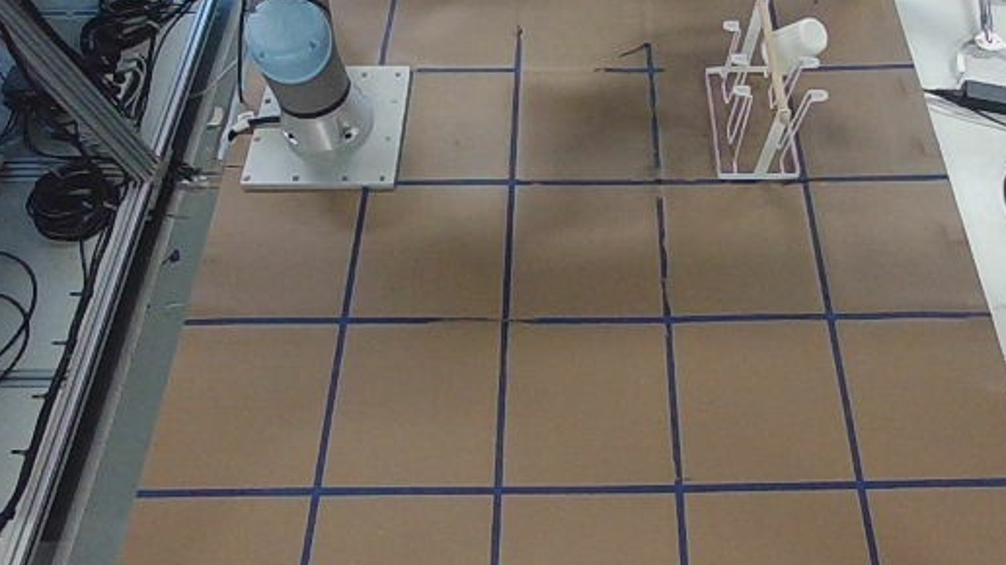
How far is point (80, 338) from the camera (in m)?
1.756
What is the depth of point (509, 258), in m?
1.113
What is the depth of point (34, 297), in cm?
179.1
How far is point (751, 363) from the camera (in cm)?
102.8
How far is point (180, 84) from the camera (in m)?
2.149
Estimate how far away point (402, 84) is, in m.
1.268
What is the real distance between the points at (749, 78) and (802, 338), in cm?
48.9
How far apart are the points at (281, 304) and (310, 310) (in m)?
0.046
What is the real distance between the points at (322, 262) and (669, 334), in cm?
54.4
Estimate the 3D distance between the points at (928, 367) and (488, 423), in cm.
62.6
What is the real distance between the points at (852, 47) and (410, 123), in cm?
80.6
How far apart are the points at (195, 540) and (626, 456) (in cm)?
56.2
